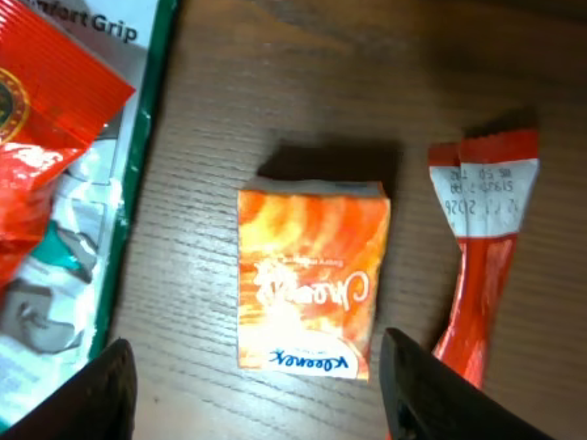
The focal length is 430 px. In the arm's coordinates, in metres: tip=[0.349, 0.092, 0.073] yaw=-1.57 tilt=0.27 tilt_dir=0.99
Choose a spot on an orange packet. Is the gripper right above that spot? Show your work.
Orange packet: at (313, 223)
Going straight down, the gripper lands at: (285, 271)
Offset right in the image ~ 0.009 m
Offset up in the image ~ 0.017 m
Image right, in the arm's axes = (cos(yaw), sin(yaw)) = (cos(-1.57), sin(-1.57)) = (0.001, -1.000)
Image up, in the arm's axes = (-sin(yaw), cos(yaw)) = (1.000, 0.001)
Move = offset right * image right + offset up * image up = 0.009 * (0.001, -1.000) + 0.017 * (1.000, 0.001) = (0.017, -0.009) m
Target = tip + move = (0.349, 0.092) + (0.017, -0.009) = (0.366, 0.083) m
Length of the move = sqrt(0.017**2 + (-0.009)**2) = 0.019 m
Lined up (within 0.02 m)? 0.019 < 0.02, so yes
